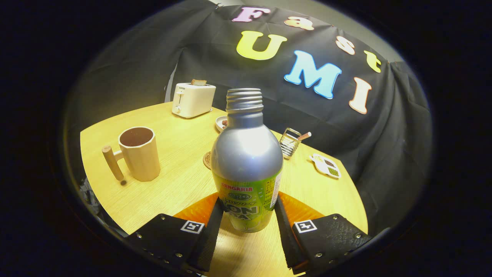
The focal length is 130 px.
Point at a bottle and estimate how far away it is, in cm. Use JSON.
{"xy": [246, 162], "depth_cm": 8.0}
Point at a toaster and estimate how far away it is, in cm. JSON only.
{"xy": [192, 99], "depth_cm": 46.0}
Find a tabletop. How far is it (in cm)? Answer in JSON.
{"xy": [180, 192], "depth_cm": 20.6}
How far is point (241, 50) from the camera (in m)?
0.590
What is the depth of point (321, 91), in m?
0.577
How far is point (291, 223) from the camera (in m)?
0.074
